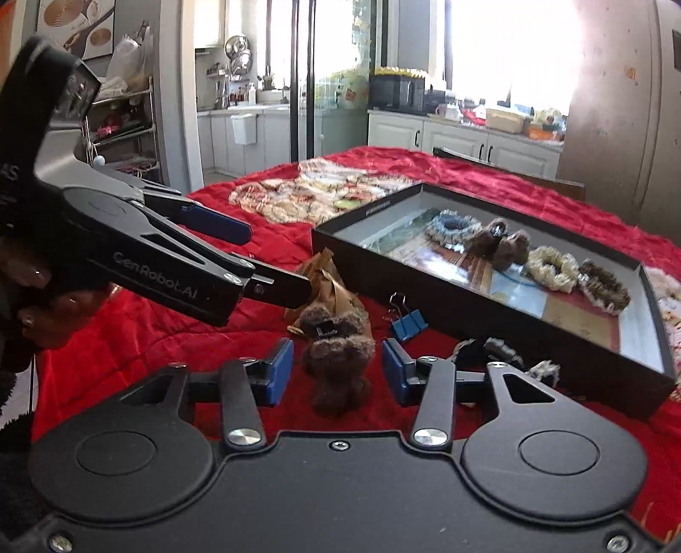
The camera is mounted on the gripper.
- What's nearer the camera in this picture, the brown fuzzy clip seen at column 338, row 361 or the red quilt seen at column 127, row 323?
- the brown fuzzy clip
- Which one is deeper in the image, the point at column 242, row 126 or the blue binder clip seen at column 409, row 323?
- The point at column 242, row 126.
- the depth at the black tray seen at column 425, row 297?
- Looks like 22.0 centimeters.
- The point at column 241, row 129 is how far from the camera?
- The camera is 273.9 centimeters from the point at column 241, row 129.
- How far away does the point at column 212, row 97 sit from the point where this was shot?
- Maybe 345.0 centimeters.
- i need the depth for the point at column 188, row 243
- Looks like 12.0 centimeters.
